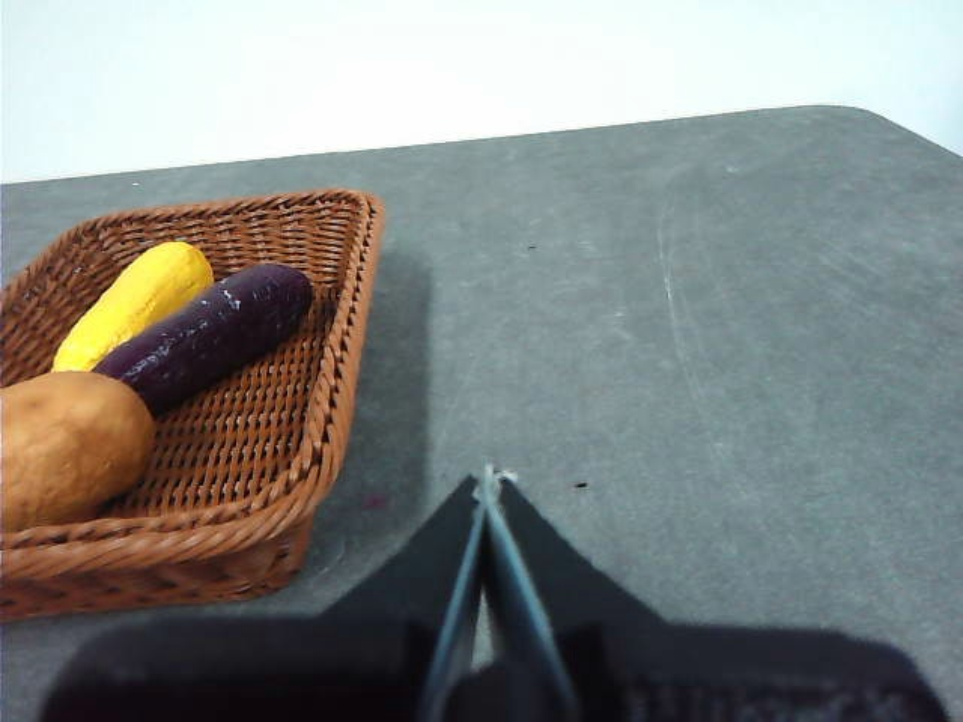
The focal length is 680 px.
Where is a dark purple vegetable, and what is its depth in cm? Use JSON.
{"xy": [252, 309], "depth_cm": 35.1}
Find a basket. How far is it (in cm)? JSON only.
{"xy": [212, 527], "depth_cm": 20.3}
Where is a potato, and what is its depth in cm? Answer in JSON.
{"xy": [78, 432], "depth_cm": 25.1}
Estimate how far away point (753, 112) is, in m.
0.723
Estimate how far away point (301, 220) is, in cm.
42.5
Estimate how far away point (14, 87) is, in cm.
64.6
